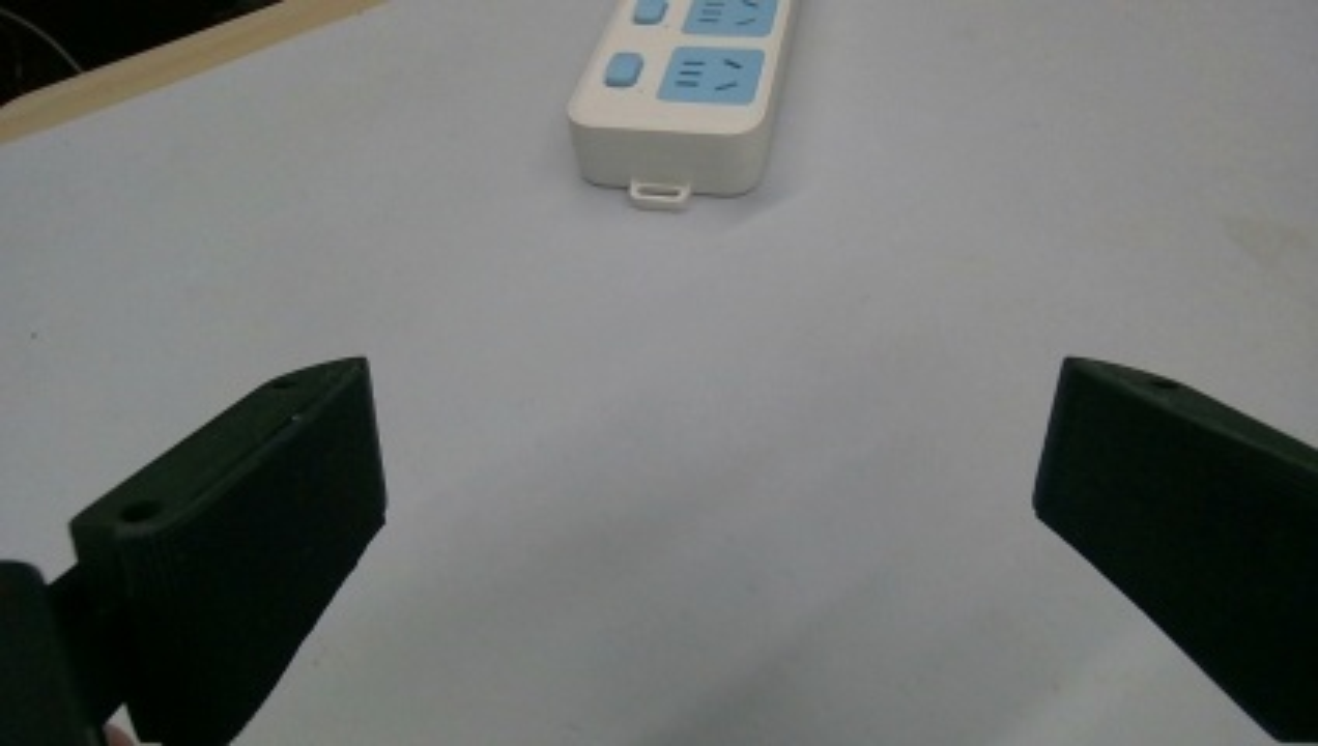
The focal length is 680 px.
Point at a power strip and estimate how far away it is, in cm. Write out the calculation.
Location: (676, 101)
Opposite edges: (570, 105), (775, 105)
Size in the image = 775 - 570 = 205 px
Real size: about 7.2 cm
Depth = focal length * real size / size in the image = 680 * 7.2 / 205 = 23.9 cm
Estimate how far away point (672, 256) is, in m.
0.232
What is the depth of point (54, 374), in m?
0.226
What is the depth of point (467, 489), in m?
0.188
